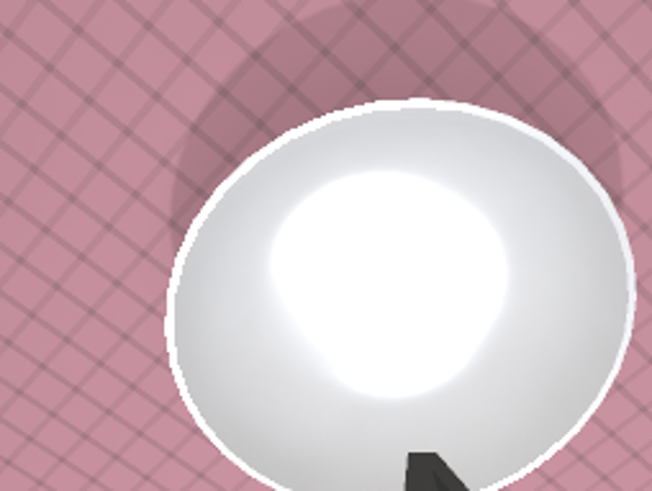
**Point <150, 453> — depth (millimeters)? Roughly is fine. Reply in plain English.**
The camera is 420 millimetres from point <150, 453>.

**What's the camera's distance to the bowl at <399, 302> (millimeters)? Roughly is fine. Reply in plain English.**
About 390 millimetres.

**Looking at this photo, what's the depth of point <491, 353> (millimeters)? Roughly is fine. Reply in plain English.**
396 millimetres, roughly.

